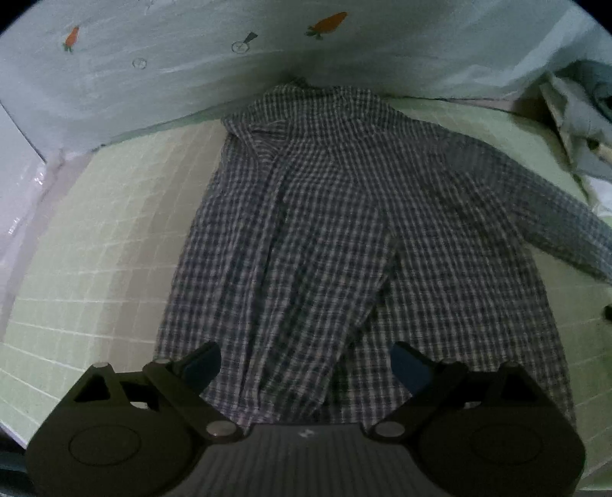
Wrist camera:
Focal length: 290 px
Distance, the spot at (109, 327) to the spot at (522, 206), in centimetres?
Estimated: 54.3 cm.

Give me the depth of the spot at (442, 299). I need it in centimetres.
Looks like 24.0 cm.

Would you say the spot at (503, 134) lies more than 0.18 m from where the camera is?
Yes

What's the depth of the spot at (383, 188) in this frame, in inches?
11.9 in or so.

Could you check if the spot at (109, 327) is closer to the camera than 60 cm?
Yes

